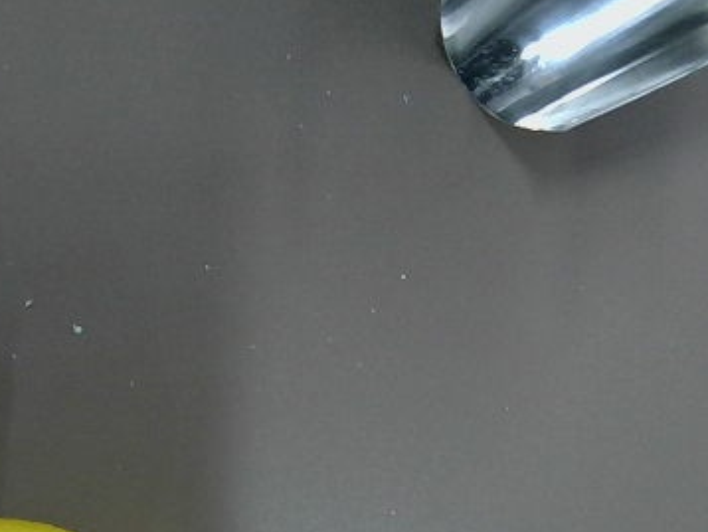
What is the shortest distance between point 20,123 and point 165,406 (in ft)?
0.368

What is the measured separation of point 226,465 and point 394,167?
124mm

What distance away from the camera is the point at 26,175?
333 millimetres

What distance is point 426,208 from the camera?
13.01 inches

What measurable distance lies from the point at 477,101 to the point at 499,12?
3.1cm

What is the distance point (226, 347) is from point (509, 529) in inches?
4.85

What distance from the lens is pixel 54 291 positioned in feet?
1.089

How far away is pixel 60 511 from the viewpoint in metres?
0.331

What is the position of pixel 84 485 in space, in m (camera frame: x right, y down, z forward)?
(-0.098, 0.080, 0.331)

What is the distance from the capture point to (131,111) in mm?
332

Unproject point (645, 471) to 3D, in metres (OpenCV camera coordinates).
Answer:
(0.107, 0.076, 0.328)

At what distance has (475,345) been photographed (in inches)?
12.98

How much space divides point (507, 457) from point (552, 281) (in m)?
0.066

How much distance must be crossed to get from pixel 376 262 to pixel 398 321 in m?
0.023

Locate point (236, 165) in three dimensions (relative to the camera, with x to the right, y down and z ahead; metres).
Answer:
(-0.042, -0.036, 0.332)

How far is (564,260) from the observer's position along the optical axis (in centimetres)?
33.0

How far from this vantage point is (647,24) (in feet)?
1.013

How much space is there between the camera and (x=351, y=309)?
1.084 ft
